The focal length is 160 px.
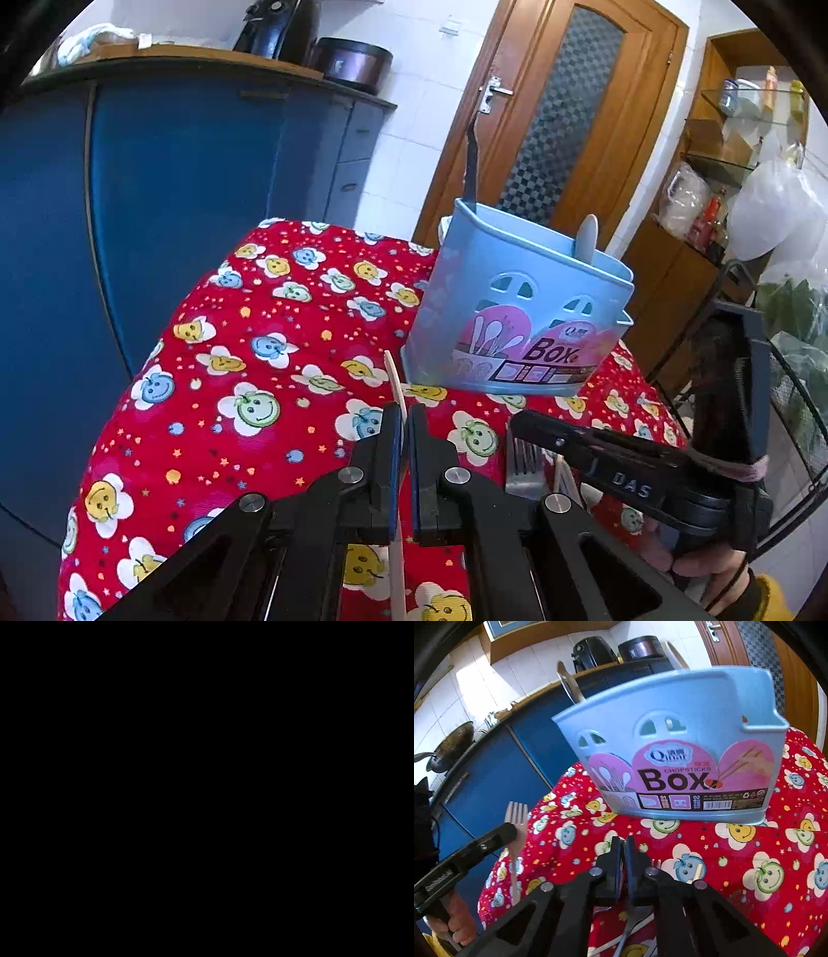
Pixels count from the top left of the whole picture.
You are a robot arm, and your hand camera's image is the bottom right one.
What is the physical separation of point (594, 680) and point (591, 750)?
0.633m

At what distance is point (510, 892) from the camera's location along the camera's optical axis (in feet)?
0.539

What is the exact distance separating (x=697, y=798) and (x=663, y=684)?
0.092 meters

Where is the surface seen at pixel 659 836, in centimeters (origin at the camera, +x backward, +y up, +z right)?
(-14.1, -3.4, 3.5)

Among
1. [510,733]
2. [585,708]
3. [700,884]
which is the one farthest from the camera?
[510,733]

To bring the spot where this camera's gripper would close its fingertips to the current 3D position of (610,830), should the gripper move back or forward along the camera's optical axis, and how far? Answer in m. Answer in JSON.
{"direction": "forward", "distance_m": 0.041}

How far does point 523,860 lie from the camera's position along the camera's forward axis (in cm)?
20.1

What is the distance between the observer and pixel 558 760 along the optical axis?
1.868ft

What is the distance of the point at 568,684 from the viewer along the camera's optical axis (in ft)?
0.440

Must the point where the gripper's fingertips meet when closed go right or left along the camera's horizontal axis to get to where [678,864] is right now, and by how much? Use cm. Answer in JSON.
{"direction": "right", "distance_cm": 4.7}

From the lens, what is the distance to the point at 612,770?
135 millimetres

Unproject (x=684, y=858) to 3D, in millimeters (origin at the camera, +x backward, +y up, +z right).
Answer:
(-123, -50, 54)

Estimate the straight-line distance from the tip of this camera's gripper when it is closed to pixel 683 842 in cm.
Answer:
5.4

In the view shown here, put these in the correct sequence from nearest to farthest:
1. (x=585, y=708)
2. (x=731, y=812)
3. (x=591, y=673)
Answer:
(x=585, y=708) < (x=731, y=812) < (x=591, y=673)

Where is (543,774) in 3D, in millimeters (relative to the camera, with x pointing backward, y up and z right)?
(-545, 101, -299)

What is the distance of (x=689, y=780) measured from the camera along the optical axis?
0.111 m

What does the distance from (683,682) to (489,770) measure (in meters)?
0.590

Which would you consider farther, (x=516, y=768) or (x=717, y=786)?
(x=516, y=768)

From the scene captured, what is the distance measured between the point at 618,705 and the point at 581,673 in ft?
2.024

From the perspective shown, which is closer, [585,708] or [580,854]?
[585,708]

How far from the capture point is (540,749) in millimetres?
506

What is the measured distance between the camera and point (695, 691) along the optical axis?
6.4 centimetres

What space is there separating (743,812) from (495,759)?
0.633m

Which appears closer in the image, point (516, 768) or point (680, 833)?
point (680, 833)

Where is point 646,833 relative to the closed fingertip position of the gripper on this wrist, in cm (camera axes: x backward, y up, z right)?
(-2.0, 0.6, 2.3)

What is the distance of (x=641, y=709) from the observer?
0.278 ft
